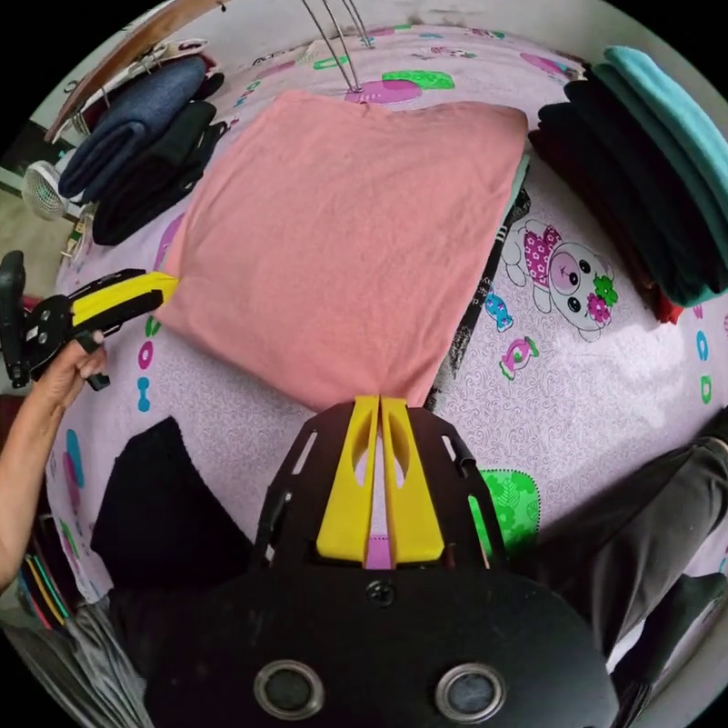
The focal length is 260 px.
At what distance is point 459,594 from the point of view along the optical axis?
1.46 inches

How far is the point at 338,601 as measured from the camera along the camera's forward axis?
38 mm

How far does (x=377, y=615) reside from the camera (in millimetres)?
35

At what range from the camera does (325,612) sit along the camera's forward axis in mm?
35

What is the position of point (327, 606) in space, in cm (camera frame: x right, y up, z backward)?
(-0.8, -4.9, -3.7)

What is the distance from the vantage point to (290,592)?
3.9 cm

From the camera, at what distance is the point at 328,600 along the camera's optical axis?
3.8 cm

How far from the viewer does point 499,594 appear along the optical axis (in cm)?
3.5

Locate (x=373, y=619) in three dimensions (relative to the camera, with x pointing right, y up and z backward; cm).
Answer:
(0.1, -5.0, -3.4)

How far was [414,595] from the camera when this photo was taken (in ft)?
0.125

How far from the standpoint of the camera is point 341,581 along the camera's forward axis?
1.65 inches

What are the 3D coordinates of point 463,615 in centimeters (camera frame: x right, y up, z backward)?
(2.0, -5.0, -3.3)
